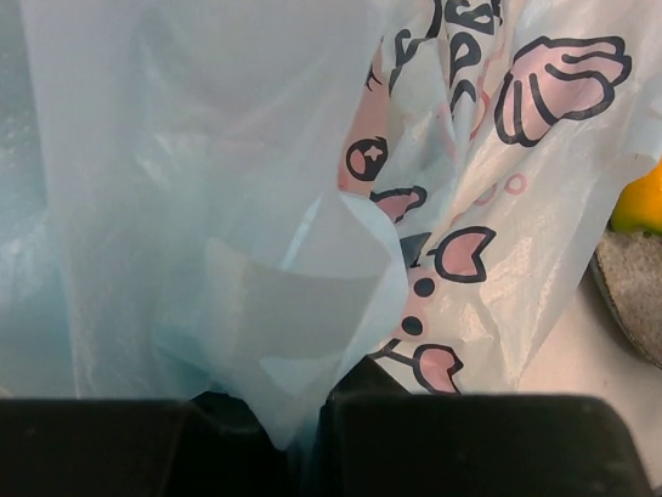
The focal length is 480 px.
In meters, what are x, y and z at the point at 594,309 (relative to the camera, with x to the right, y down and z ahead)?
(0.206, 0.047, 0.363)

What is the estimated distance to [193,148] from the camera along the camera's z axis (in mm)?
136

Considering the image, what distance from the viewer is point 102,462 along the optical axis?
32 millimetres

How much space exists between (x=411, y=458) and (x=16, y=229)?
0.155 metres

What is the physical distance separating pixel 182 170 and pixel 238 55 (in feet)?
0.130

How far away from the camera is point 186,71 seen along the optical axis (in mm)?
141

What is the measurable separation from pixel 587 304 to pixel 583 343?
0.100ft

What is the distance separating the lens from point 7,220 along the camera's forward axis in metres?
0.147

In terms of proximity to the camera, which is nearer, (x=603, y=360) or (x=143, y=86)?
(x=143, y=86)

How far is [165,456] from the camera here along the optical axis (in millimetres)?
32

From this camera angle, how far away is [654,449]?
14.93 inches

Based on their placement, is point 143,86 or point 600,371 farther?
point 600,371

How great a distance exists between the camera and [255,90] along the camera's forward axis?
14.4cm

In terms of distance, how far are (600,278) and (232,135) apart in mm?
311

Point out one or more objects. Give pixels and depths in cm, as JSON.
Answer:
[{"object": "bag", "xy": [175, 150], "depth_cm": 13.6}]

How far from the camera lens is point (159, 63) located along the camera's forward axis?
140 millimetres

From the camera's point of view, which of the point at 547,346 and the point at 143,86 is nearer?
the point at 143,86

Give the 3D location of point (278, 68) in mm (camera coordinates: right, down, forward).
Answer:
(-16, -54, 145)
